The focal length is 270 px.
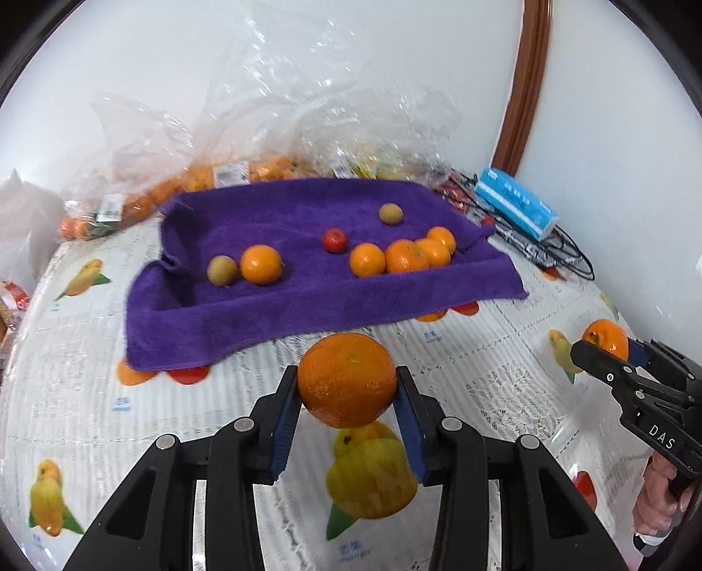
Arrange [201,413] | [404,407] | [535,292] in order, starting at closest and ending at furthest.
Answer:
1. [404,407]
2. [201,413]
3. [535,292]

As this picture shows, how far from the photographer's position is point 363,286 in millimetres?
189

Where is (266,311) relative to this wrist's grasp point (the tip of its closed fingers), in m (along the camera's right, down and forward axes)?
(-0.052, -0.030, 0.039)

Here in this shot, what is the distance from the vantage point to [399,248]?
23.2 centimetres

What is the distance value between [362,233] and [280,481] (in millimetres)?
254

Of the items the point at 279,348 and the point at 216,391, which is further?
the point at 279,348

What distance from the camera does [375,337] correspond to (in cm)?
20.5

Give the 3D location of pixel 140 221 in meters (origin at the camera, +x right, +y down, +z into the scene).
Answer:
(-0.283, -0.114, 0.276)

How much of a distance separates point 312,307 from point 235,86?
228 millimetres

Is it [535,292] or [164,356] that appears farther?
[535,292]

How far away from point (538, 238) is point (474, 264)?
0.26 meters

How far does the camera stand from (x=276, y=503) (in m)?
0.11

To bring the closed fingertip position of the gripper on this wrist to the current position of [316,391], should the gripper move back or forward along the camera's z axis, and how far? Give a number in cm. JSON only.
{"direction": "back", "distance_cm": 3.7}

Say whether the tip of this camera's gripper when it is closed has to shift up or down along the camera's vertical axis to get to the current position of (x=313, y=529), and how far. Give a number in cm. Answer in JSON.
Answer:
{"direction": "down", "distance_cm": 8.1}

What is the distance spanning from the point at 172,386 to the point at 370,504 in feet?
0.47

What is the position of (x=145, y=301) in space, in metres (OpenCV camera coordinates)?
(-0.137, -0.002, 0.145)

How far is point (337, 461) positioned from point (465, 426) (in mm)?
93

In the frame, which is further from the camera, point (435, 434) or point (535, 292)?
point (535, 292)

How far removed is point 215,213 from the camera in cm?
28.0

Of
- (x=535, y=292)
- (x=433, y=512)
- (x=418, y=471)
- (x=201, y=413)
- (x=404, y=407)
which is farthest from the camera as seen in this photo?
(x=535, y=292)

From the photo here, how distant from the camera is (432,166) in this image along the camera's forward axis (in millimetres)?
344

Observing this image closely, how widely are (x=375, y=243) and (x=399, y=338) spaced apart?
125mm

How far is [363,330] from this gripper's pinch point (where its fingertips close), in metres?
0.08

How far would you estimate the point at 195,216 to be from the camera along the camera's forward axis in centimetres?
25.0

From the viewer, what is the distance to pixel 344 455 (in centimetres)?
13.8

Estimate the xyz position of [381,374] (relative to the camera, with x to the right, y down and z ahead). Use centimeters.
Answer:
(1.3, 2.6, 9.8)

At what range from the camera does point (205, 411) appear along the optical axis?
0.14 metres
